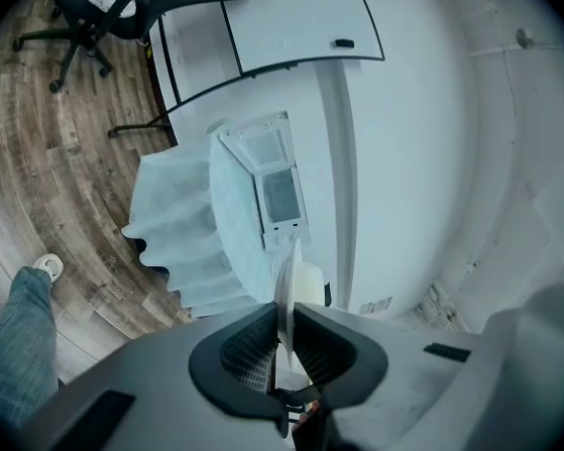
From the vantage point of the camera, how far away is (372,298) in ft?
6.543

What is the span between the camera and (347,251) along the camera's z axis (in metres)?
1.684

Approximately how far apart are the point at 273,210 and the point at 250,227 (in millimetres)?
208

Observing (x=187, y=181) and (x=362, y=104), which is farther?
(x=362, y=104)

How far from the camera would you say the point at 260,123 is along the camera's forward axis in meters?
0.450

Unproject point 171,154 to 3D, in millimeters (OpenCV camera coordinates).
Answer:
(-371, -238, 421)

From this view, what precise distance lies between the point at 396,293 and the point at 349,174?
2.122 metres

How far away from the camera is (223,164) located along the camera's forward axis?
0.496 metres

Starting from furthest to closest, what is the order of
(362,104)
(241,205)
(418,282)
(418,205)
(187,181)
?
1. (418,282)
2. (418,205)
3. (362,104)
4. (241,205)
5. (187,181)

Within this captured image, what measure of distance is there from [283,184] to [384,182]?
3.047 ft

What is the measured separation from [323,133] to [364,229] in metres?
0.943

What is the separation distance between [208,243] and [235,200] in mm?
219

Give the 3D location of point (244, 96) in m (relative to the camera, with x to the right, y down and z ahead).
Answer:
(-0.278, -0.958, 0.922)

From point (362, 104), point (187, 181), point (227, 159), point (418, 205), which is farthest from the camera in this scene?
point (418, 205)

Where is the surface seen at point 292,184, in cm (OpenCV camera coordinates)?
(5.5, -22.8, 81.8)

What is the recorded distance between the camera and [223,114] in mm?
980

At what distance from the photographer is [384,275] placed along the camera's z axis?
5.709 ft

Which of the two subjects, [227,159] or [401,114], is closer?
[227,159]

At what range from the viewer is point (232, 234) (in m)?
0.477

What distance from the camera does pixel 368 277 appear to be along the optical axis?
1.733 meters

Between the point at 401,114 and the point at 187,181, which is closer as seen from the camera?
the point at 187,181

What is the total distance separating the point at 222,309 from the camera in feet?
1.745

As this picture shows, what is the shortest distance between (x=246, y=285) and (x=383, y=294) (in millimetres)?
2400
